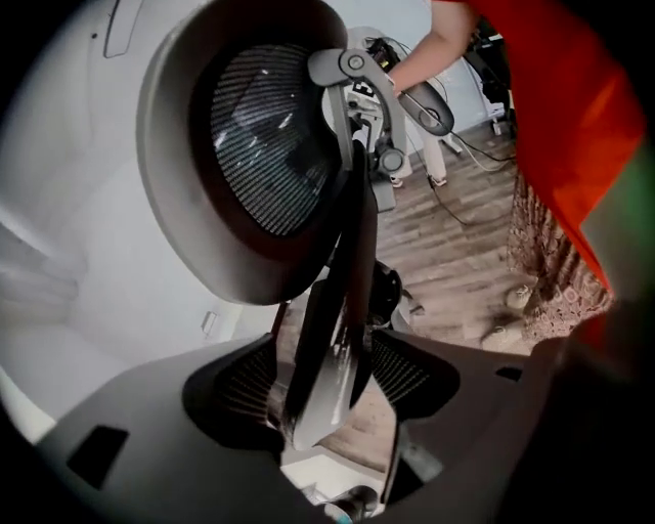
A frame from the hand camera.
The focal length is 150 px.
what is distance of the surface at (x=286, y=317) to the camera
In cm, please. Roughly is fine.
184cm
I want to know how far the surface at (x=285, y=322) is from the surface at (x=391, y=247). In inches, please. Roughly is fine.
59in
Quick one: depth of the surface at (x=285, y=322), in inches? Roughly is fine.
72in
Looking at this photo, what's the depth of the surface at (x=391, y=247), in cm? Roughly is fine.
127cm
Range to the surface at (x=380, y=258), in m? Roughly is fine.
1.30m
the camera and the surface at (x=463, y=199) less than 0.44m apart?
no
